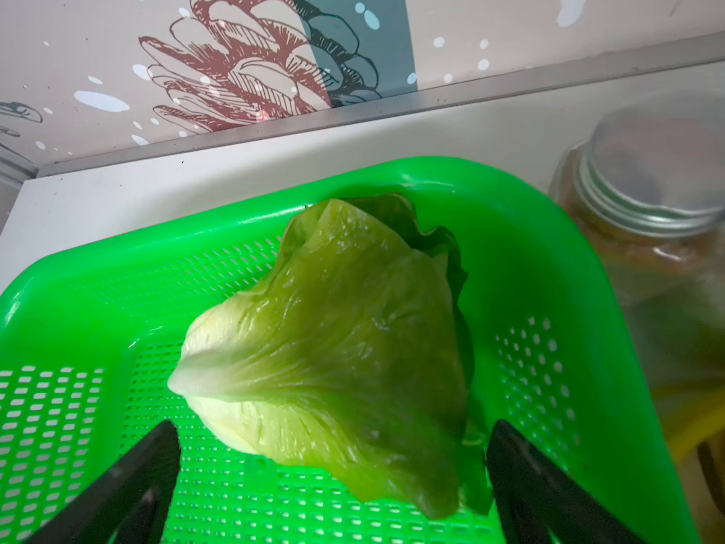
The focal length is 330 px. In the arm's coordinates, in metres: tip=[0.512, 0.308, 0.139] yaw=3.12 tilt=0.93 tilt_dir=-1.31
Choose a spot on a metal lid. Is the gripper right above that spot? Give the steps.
Metal lid: at (668, 179)
Spot straight below the gripper: (354, 431)
Gap right in the image ≈ 0.104 m
Gap up in the image ≈ 0.067 m
Image right, in the arm's axes = (cos(yaw), sin(yaw)) = (cos(3.12), sin(3.12)) = (-1.000, 0.022)
Image up, in the arm's axes = (-sin(yaw), cos(yaw)) = (-0.022, -1.000)
Move = gap right × image right + gap up × image up = 0.104 × (-1.000, 0.022) + 0.067 × (-0.022, -1.000) = (-0.105, -0.065) m
New position = tip + move = (0.512, 0.308) + (-0.105, -0.065) = (0.407, 0.243) m
Distance to move = √((-0.105)² + (-0.065)²) = 0.123 m
Lined up (within 0.02 m)? 0.123 ≥ 0.02, so no
